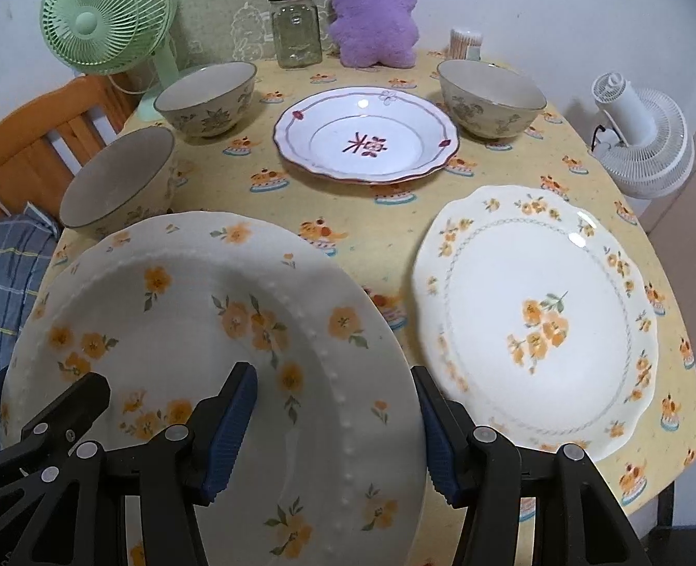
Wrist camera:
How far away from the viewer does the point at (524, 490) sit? approx. 62 mm
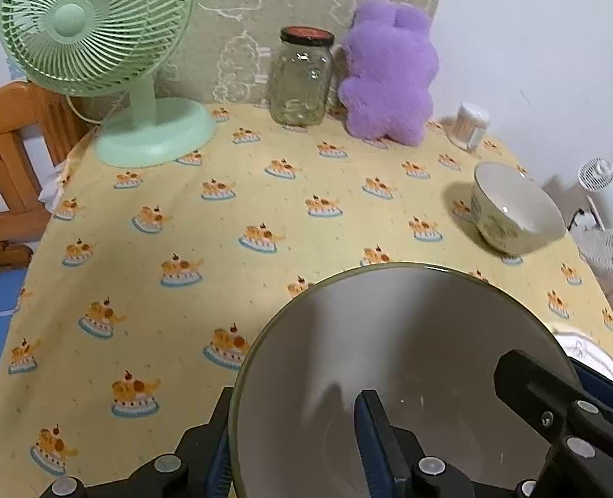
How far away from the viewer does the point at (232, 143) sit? approx. 444 mm
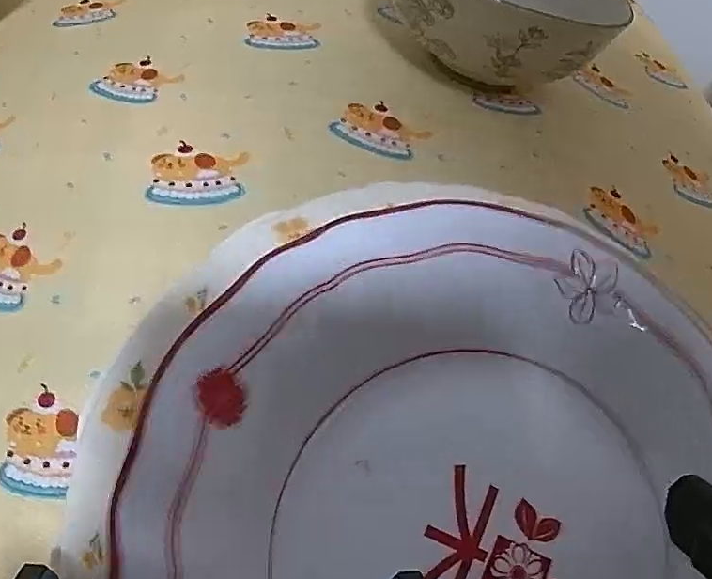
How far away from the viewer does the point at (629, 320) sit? approx. 156 mm
